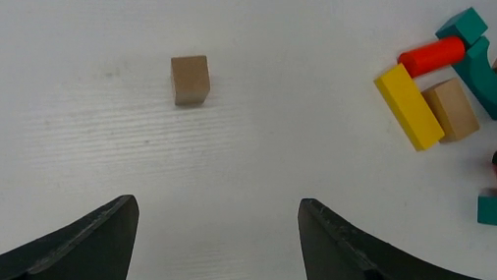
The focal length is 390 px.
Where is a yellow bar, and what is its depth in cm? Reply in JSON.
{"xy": [396, 85], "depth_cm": 32.8}
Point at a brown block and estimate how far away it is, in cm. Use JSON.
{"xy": [446, 98], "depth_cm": 32.3}
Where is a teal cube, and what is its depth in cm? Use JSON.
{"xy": [496, 211], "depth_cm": 33.4}
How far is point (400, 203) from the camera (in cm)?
33.9
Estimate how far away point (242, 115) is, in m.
0.318
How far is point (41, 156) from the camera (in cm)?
29.1
